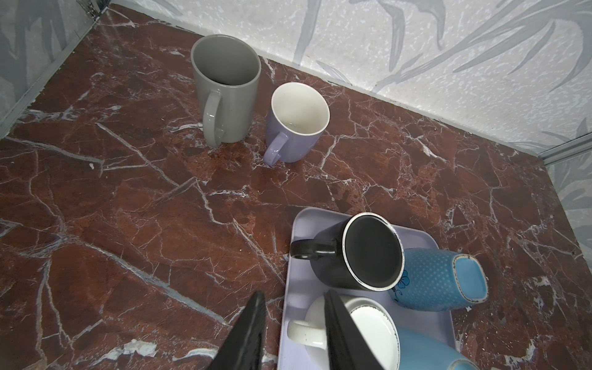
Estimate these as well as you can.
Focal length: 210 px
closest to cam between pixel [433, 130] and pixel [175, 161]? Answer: pixel [175, 161]
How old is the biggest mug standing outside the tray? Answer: The photo can't show its age.
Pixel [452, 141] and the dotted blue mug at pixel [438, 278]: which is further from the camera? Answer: pixel [452, 141]
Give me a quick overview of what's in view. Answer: Several mugs are on a marbled surface next to a patterned wall. Two of them stand upright near the wall, while others are grouped in a tray. The gripper's dark fingers reach in from the bottom edge.
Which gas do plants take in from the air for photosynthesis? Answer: Carbon dioxide
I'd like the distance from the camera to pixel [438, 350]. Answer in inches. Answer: 8.9
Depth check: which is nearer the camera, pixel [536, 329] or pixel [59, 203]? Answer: pixel [59, 203]
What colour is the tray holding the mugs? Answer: Pale purple
